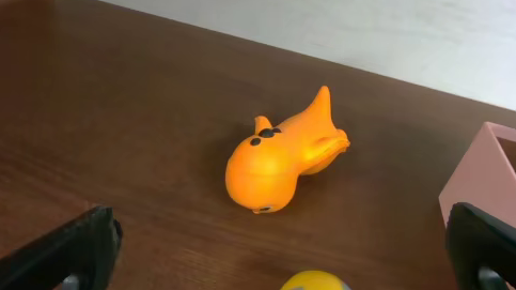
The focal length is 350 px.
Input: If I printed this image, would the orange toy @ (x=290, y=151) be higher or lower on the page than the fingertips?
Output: Higher.
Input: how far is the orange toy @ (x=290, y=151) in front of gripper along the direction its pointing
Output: Roughly 0.178 m.
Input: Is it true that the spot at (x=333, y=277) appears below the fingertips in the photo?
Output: Yes.
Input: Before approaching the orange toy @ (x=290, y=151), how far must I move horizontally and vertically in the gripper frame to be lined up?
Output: 0.004 m to the right, 0.098 m down.
